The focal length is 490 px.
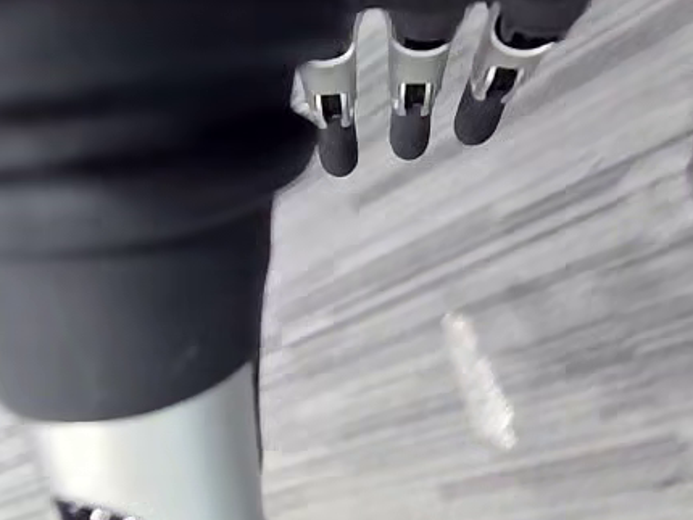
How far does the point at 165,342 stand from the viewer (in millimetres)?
60

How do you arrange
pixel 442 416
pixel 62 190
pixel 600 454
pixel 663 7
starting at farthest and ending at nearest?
pixel 442 416 > pixel 600 454 > pixel 663 7 > pixel 62 190

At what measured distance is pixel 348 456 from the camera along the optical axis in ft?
2.472

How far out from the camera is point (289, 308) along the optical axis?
768mm

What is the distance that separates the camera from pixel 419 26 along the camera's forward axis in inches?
5.00

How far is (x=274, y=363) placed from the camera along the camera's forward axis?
0.801 m

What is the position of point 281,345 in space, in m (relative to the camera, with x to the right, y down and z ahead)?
(-0.104, 0.138, 0.787)

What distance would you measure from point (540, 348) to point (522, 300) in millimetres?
62

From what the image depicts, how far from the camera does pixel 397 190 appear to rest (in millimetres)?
652

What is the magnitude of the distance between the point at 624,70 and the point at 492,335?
331mm

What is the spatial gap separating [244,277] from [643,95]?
1.896 ft

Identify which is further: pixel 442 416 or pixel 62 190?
pixel 442 416

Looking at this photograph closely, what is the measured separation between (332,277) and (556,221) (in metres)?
0.314

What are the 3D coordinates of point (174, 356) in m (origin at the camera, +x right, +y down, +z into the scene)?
(-0.022, 0.012, 0.062)

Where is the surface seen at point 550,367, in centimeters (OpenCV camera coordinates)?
(24.7, 13.1, 59.0)

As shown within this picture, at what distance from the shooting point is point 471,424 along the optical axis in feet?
2.130

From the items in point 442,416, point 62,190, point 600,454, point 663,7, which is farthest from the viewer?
point 442,416

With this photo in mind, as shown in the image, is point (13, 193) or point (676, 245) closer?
point (13, 193)

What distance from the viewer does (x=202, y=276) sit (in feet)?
0.192

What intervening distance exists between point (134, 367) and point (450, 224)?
58.8 centimetres

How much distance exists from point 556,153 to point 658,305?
7.79 inches

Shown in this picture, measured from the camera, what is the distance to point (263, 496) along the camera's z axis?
85.7 cm
